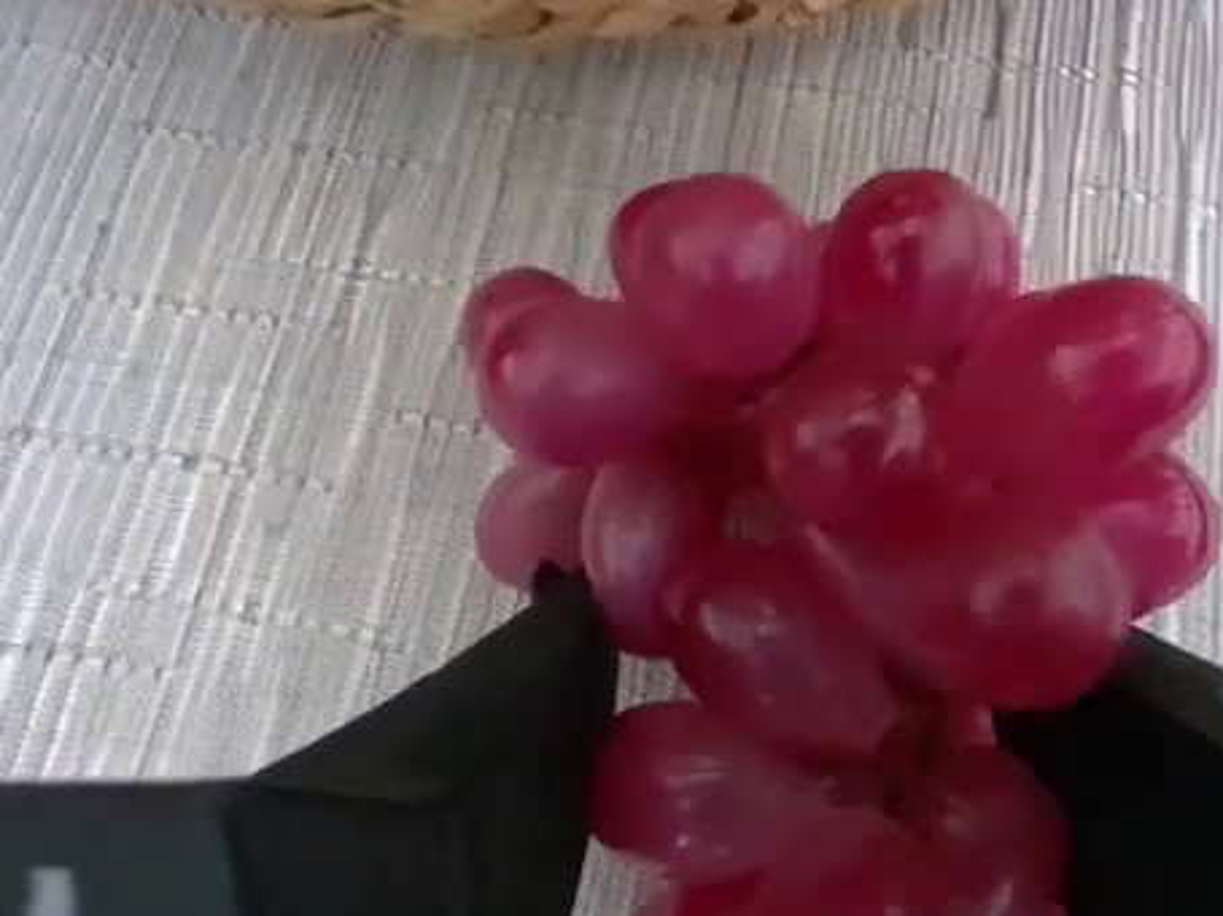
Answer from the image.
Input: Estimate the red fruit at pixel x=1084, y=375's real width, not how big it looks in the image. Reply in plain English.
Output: A grasp on the red fruit at pixel x=1084, y=375 requires a jaw opening of about 18 mm.
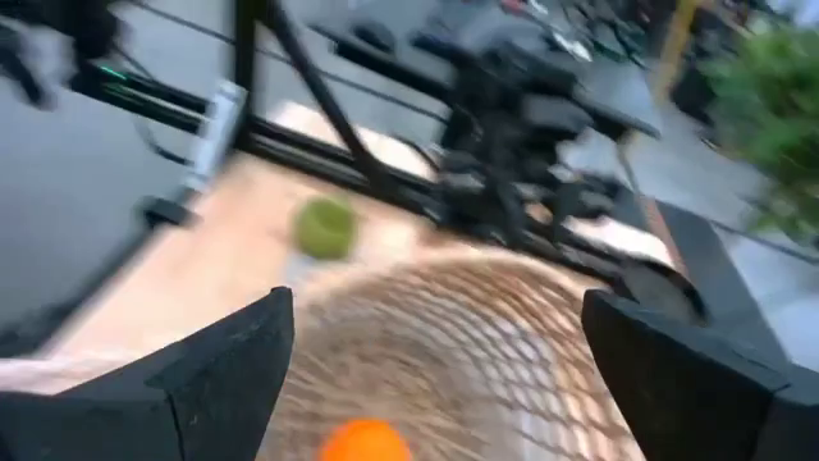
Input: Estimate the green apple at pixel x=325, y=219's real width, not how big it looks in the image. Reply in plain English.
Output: A grasp on the green apple at pixel x=325, y=219 requires a jaw opening of about 74 mm.
